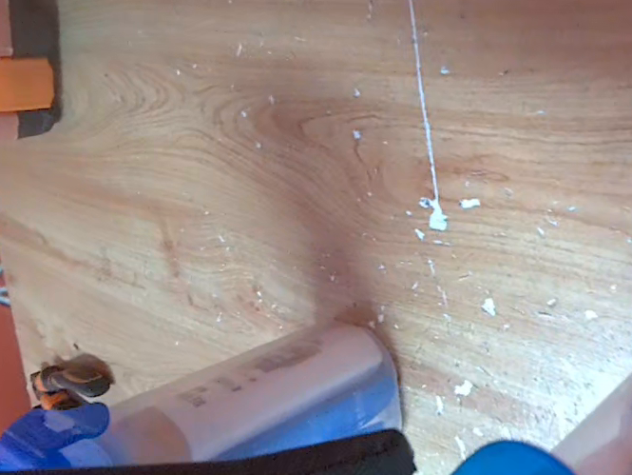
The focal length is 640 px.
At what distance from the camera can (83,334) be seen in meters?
0.639

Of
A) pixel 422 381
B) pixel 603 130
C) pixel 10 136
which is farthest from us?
pixel 10 136

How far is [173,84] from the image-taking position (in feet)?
1.410

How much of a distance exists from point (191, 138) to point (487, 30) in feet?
0.756

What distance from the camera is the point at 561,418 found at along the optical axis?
0.252m

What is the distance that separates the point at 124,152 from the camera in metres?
0.499

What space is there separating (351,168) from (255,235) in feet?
0.315

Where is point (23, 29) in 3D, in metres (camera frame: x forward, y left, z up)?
(0.517, 0.180, 0.130)

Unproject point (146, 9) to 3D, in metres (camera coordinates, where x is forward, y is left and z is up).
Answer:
(0.434, 0.090, 0.126)

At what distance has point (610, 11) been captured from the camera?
7.84 inches

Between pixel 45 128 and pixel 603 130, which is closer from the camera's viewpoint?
pixel 603 130

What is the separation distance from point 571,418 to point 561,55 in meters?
0.137

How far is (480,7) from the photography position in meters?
0.243

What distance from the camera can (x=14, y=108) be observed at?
0.535 m

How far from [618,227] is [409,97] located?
11.0 centimetres

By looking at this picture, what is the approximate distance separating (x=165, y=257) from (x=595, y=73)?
34.5 cm

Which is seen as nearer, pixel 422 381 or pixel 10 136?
pixel 422 381

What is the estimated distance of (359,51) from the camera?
30.0cm

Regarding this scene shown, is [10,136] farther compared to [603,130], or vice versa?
[10,136]

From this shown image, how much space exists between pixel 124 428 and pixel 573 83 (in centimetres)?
20.4

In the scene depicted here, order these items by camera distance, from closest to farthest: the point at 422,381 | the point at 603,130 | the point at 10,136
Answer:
the point at 603,130, the point at 422,381, the point at 10,136

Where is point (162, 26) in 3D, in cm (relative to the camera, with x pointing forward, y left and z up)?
(42.6, 8.0, 11.6)

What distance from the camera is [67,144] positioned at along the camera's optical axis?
569 mm
